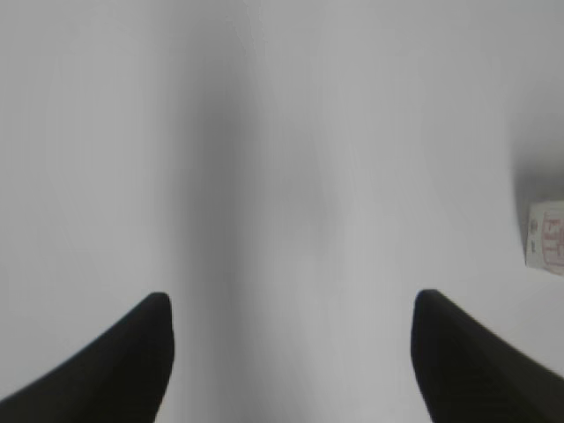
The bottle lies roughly 260 mm from the fingertips.
